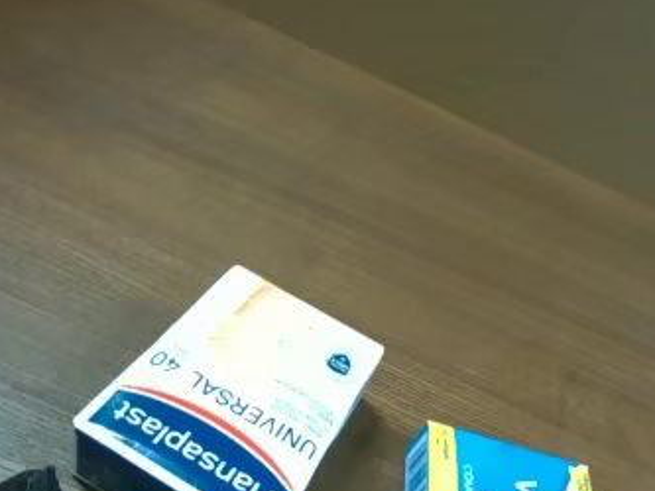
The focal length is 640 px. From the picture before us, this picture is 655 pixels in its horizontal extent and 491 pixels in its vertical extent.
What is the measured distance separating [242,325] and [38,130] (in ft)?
0.715

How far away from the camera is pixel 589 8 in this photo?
522mm

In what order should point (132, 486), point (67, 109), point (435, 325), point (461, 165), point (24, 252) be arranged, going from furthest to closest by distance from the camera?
1. point (461, 165)
2. point (67, 109)
3. point (435, 325)
4. point (24, 252)
5. point (132, 486)

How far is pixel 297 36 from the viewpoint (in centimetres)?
62.4

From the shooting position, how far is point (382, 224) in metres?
0.437

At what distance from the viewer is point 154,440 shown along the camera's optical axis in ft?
0.718

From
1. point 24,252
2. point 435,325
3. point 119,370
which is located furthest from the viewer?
point 435,325

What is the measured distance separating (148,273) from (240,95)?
0.225m

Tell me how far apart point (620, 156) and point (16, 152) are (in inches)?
19.25

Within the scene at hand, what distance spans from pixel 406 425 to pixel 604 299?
22.3 cm

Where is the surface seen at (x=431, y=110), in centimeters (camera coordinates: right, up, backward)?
(10.0, 12.8, -61.0)

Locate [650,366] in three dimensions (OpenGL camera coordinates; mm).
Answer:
(215, -80, -405)

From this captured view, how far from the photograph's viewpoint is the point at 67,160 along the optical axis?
1.274 feet

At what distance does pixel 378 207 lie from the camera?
17.82 inches

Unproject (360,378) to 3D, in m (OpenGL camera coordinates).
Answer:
(0.014, -0.056, -0.267)

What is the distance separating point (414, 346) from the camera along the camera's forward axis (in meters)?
0.353

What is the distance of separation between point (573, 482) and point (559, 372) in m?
0.110

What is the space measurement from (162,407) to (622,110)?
1.606 feet

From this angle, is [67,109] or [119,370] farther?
[67,109]

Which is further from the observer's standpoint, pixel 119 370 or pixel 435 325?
pixel 435 325

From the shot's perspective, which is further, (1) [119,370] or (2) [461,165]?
(2) [461,165]

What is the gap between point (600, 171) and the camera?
589 mm

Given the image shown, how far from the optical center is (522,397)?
346mm
